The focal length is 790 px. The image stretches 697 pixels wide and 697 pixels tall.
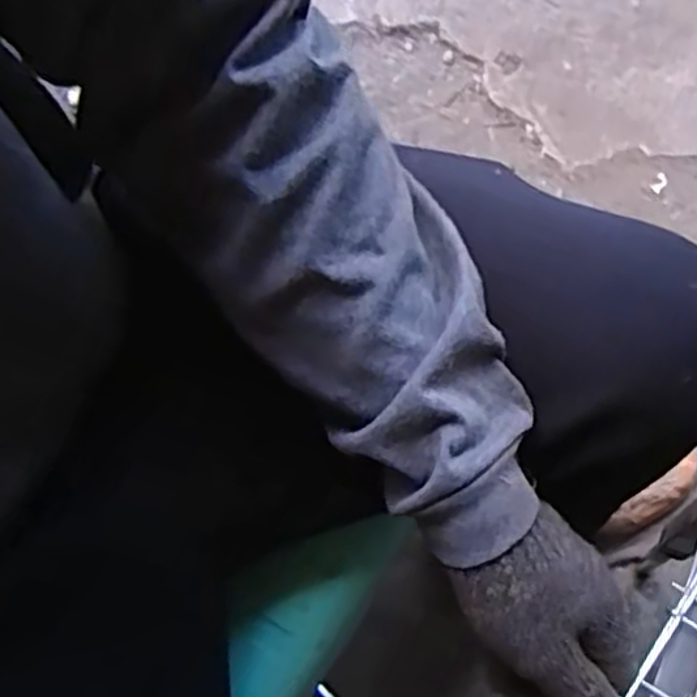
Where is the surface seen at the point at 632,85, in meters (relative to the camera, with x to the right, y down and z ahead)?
(0.349, -0.314, 0.986)

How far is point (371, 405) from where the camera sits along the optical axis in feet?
1.14

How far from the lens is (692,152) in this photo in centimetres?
92.7

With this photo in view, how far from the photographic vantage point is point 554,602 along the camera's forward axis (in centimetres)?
34.0

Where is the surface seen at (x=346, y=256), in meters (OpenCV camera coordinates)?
(0.003, -0.033, 0.335)

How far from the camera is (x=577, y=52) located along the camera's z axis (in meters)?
1.01

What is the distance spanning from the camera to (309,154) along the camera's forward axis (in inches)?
12.86

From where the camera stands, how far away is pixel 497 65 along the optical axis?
101.9cm

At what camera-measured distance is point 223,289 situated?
0.35 metres

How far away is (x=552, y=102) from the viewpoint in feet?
3.26

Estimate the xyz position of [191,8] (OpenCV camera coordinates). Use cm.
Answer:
(-4.4, -10.5, 30.3)

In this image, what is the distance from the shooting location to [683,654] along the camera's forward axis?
1.281 feet
